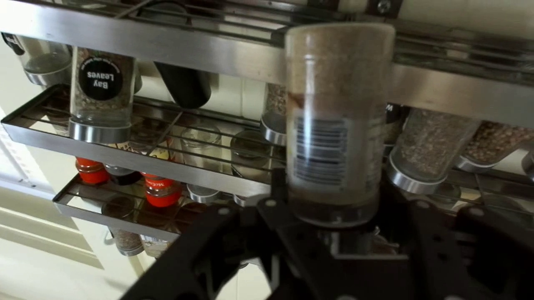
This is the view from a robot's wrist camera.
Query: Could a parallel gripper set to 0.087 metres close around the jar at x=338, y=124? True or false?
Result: true
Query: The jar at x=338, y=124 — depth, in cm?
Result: 11.5 centimetres
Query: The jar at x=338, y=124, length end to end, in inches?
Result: 3.2 inches
